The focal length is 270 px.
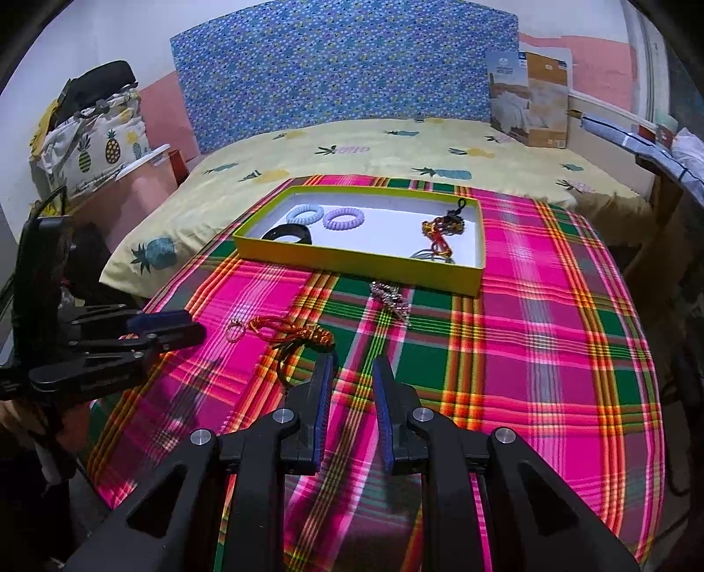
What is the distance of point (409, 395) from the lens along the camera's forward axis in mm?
91

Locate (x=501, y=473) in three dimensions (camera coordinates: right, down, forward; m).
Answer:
(0.039, 0.046, 0.051)

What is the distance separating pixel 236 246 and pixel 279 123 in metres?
1.278

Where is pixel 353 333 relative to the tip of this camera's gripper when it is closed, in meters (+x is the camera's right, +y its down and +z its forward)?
(0.002, -0.005, 0.092)

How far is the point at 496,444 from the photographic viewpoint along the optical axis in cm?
6.1

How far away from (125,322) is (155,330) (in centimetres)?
4.9

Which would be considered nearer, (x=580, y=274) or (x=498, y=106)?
(x=580, y=274)

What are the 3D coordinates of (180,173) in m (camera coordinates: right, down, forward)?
(-0.896, -0.646, 1.119)

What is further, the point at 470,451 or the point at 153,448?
the point at 153,448

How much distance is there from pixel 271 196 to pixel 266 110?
111.4 centimetres

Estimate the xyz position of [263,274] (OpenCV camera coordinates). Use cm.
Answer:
(-9.7, -2.3, 29.0)

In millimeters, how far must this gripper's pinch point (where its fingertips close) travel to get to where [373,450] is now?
67

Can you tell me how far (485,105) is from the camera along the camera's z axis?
1154 millimetres

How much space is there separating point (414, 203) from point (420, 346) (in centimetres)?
21.7

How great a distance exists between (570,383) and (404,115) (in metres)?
1.510

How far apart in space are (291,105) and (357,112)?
0.355 m

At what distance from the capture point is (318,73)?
1.037 metres

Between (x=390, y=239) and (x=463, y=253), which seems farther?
(x=390, y=239)

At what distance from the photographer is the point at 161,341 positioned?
15.0 centimetres

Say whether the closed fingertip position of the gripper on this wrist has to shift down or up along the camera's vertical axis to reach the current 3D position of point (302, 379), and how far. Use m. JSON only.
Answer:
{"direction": "down", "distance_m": 0.027}

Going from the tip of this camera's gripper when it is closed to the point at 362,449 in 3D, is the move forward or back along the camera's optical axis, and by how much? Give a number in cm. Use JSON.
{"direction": "forward", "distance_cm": 2.4}

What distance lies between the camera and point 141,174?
29.09 inches

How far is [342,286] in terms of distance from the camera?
10.33 inches

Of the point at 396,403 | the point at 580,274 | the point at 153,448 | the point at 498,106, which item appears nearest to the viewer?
the point at 396,403

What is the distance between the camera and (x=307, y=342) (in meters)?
0.218

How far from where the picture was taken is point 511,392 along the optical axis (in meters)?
0.164

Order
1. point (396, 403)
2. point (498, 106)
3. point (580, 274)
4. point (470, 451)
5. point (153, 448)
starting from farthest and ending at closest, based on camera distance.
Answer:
point (498, 106) > point (580, 274) > point (153, 448) > point (396, 403) > point (470, 451)
